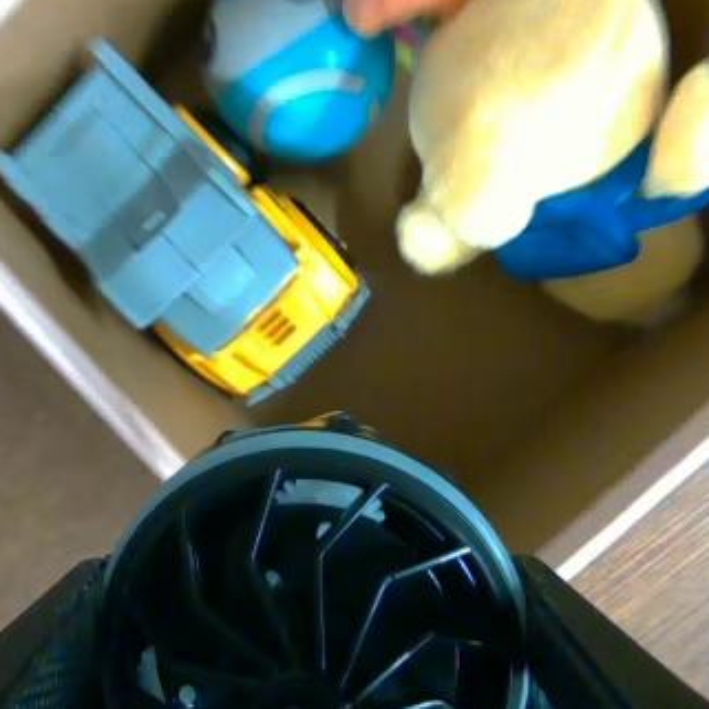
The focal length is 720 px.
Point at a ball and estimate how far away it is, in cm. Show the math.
Position in the image: (297, 73)
Edges: (219, 111), (343, 22)
Size in pixels = √((343 − 219)² + (111 − 22)²) = 153 px
True size ≈ 4.2 cm
Depth = focal length × true size / size in pixels = 720 × 4.2 / 153 = 19.8 cm
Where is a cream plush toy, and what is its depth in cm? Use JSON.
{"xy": [575, 157], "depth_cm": 16.0}
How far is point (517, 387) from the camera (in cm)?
25.2
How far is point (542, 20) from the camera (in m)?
0.167
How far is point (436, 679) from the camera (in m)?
0.081
